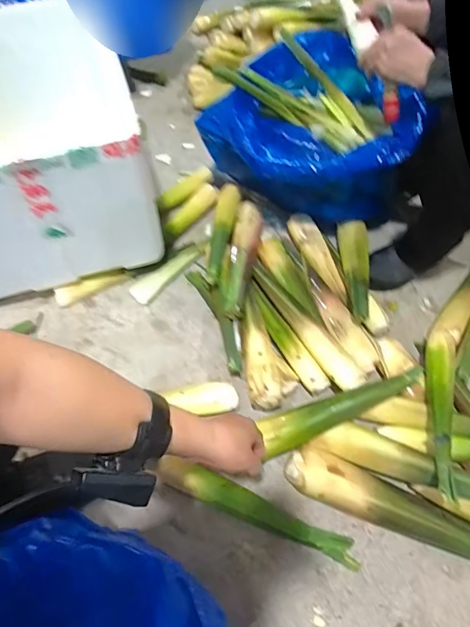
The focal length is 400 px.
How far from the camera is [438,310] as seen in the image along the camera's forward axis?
83.7 cm

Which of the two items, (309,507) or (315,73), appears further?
(315,73)

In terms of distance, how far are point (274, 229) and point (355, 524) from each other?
1.988ft

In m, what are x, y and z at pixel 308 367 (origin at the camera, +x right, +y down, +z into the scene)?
(0.131, 0.096, 0.716)

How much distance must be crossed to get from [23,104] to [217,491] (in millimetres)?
902

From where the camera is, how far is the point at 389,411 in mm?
685

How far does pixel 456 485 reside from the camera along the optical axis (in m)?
0.588

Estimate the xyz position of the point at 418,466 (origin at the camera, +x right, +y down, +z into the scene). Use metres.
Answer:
(0.275, 0.229, 0.604)

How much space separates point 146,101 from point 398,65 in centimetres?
72.2

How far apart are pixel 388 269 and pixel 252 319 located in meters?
0.342

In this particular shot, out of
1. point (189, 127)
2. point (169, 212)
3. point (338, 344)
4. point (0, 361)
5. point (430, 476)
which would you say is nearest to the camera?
point (0, 361)

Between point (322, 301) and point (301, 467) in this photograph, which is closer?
point (301, 467)

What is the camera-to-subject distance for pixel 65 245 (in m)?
0.689

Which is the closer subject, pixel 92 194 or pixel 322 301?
pixel 92 194

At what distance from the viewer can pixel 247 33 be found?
1110 millimetres

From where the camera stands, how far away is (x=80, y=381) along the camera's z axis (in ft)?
0.955

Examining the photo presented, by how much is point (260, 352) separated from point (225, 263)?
0.219m

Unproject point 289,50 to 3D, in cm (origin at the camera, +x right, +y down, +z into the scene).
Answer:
(10.6, -51.3, 78.6)

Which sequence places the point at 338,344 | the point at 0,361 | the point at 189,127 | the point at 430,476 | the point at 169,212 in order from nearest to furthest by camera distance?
the point at 0,361
the point at 430,476
the point at 338,344
the point at 169,212
the point at 189,127

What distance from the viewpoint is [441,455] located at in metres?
0.599

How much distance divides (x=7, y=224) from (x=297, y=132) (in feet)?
1.743

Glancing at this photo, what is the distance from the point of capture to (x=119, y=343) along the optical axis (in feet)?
2.515

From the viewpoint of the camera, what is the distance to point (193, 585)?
406 millimetres
